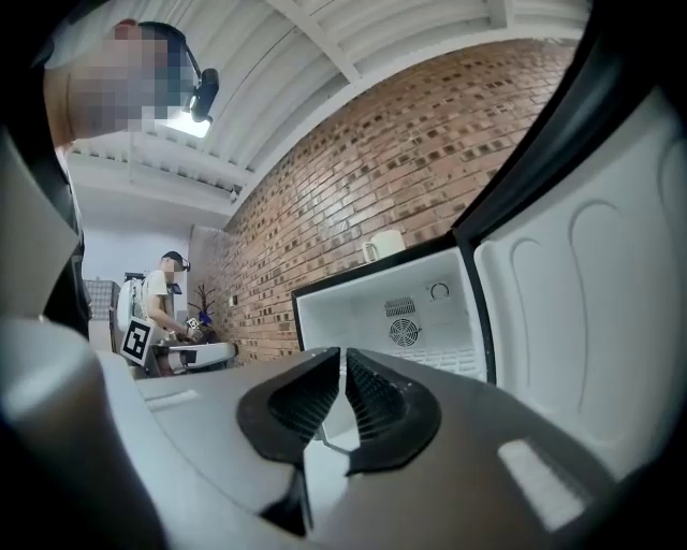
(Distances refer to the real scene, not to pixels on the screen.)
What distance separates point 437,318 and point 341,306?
288 mm

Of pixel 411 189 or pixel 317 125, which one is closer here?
pixel 411 189

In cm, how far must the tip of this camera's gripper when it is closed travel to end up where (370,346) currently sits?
44.9

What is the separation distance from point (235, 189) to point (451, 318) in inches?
96.39

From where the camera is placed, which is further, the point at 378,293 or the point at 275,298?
the point at 275,298

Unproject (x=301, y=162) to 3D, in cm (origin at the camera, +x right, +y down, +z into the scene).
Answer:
(-30.9, -77.3, 102.4)

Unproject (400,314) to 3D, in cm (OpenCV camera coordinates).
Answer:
(16.6, 12.8, 45.2)

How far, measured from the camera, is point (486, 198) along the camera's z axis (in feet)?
0.34

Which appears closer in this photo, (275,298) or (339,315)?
(339,315)

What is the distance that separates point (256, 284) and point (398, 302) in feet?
3.84

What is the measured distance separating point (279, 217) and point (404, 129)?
3.107ft

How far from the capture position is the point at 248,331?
50.24 inches

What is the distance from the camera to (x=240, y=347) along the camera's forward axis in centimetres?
137.0

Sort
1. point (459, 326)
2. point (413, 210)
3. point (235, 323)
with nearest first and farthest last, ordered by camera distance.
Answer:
1. point (459, 326)
2. point (413, 210)
3. point (235, 323)

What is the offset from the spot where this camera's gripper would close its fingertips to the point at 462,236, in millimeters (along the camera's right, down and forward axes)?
(139, -91, 50)

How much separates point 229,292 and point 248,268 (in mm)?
593

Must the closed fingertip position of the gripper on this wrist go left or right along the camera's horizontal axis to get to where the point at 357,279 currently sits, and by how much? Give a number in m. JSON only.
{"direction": "right", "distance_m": 0.033}

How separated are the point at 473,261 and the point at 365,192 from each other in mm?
673

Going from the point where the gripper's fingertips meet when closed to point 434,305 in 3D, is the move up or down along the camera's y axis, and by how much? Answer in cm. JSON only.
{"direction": "down", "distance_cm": 4.1}

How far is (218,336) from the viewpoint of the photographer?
1877 millimetres

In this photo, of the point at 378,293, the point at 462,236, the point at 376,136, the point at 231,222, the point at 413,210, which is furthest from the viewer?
the point at 231,222

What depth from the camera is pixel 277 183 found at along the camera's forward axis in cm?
117.9

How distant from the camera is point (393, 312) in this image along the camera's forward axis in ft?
1.53

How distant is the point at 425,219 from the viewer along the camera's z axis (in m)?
0.56

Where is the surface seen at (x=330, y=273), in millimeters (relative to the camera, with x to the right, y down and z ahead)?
(-69, 15, 798)

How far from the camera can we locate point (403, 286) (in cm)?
45.1

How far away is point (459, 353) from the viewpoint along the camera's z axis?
34.3cm
